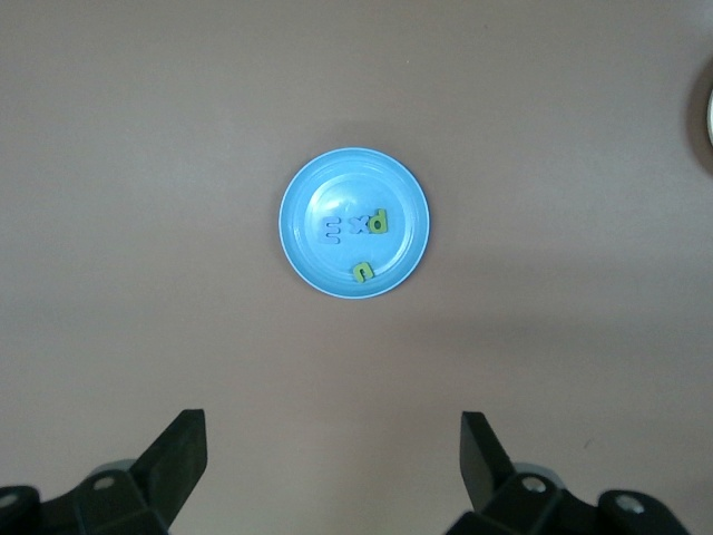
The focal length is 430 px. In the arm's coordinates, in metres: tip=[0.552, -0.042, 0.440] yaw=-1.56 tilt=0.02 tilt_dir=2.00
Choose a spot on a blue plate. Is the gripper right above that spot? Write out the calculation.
Blue plate: at (354, 208)
Spot straight below the gripper: (359, 287)
Gap right in the picture: about -0.005 m
Gap up in the picture: about 0.106 m
Picture right, in the arm's axes = (cos(yaw), sin(yaw)) = (cos(-1.56), sin(-1.56)) = (0.011, -1.000)
Picture up, in the arm's axes = (-sin(yaw), cos(yaw)) = (1.000, 0.011)
Move = gap right * picture right + gap up * picture up = -0.005 * (0.011, -1.000) + 0.106 * (1.000, 0.011) = (0.106, 0.006) m
Goal = tip + move = (0.552, -0.042) + (0.106, 0.006) = (0.658, -0.036) m
Distance to move = sqrt(0.106^2 + 0.006^2) = 0.106 m
Lined up (within 0.02 m)? 0.106 >= 0.02, so no
